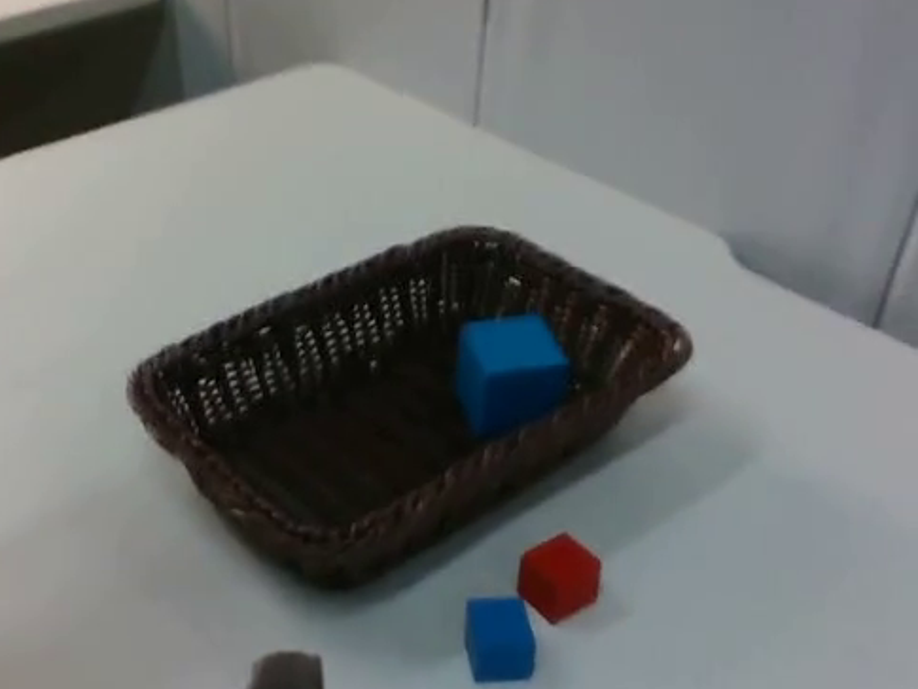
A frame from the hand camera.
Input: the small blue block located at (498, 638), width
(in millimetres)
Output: 32
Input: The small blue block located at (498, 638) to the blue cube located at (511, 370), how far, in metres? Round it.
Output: 0.17
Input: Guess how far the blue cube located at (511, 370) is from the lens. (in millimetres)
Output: 651
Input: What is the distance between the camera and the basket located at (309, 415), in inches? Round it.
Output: 28
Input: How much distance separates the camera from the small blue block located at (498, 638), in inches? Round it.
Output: 22
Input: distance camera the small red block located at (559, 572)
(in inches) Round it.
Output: 23
